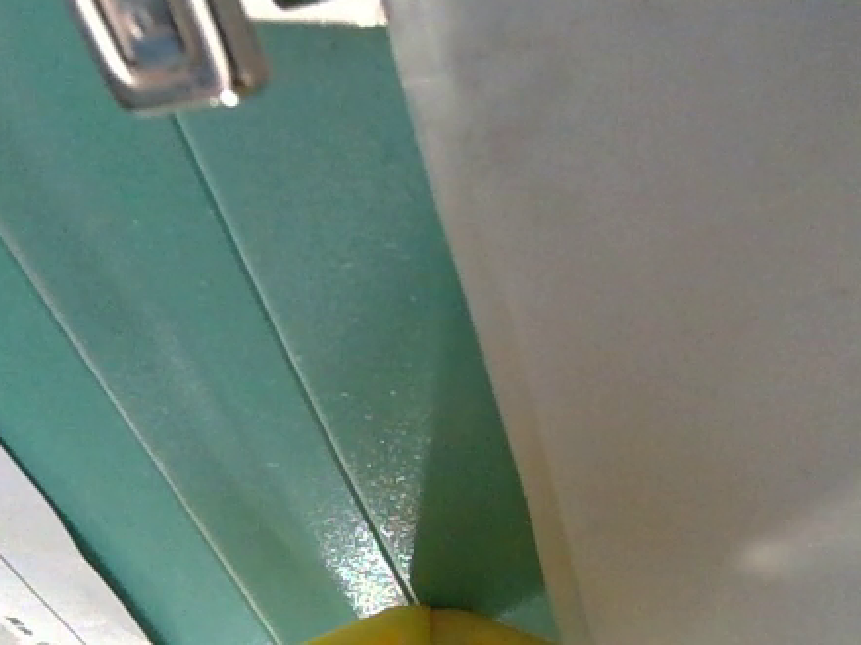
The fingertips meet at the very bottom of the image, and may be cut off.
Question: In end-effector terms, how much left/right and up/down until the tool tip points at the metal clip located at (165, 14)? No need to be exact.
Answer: left 2cm, up 7cm

